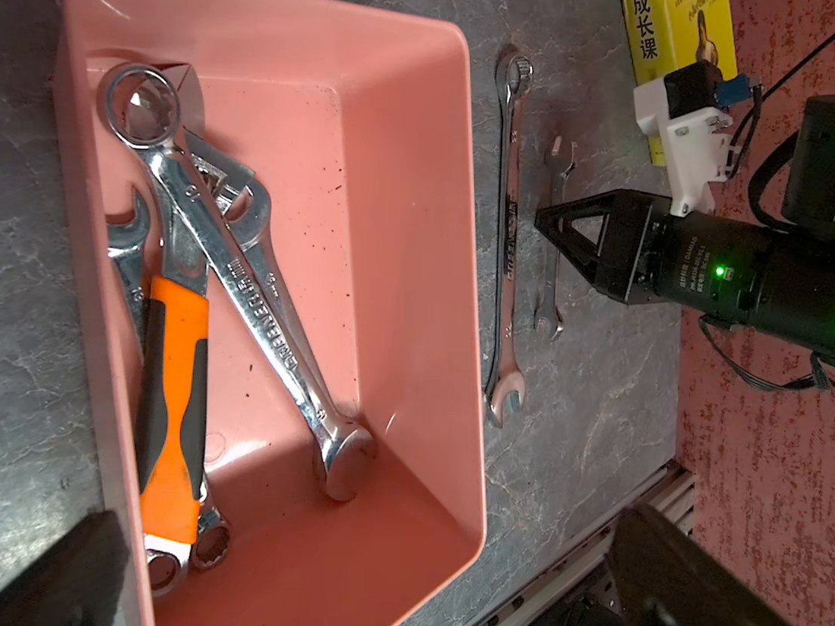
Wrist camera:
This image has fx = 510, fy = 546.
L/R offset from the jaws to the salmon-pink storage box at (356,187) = left: 7mm
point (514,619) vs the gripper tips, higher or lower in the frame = lower
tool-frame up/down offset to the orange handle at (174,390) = down: 57mm
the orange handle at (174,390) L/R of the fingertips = left
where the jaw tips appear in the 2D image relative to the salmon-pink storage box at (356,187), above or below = below
